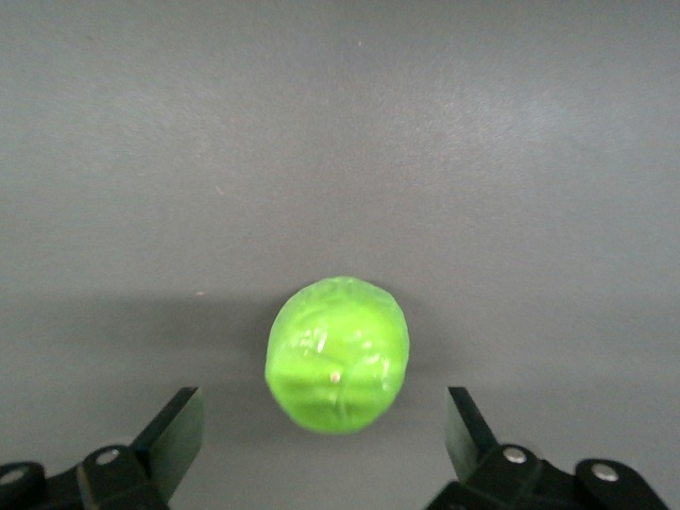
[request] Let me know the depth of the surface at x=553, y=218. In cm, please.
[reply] Its depth is about 24.6 centimeters.
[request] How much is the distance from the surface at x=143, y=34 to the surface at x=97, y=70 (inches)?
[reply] They're about 1.4 inches apart.
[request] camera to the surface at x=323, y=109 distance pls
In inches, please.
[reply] I'd estimate 9.5 inches.
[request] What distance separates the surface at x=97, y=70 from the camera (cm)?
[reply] Around 24.0 centimeters.
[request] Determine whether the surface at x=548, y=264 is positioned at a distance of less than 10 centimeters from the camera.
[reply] nope
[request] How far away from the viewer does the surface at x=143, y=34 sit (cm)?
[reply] 23.9 centimeters, roughly.
